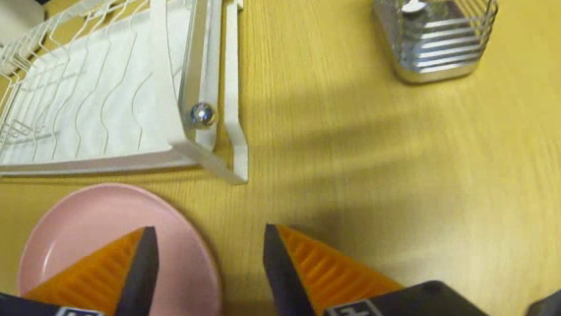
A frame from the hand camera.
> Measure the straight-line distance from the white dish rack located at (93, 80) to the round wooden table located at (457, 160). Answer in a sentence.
The straight-line distance between the white dish rack located at (93, 80) and the round wooden table located at (457, 160) is 40.4 cm.
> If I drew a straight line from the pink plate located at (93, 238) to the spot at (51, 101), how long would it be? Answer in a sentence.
The spot at (51, 101) lies at a distance from the pink plate located at (93, 238) of about 25.7 cm.
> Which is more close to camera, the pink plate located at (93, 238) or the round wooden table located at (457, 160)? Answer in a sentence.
Comparing the pink plate located at (93, 238) and the round wooden table located at (457, 160), the smaller distance from the camera belongs to the round wooden table.
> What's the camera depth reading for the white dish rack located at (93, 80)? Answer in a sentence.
The white dish rack located at (93, 80) has a depth from the camera of 34.8 cm.
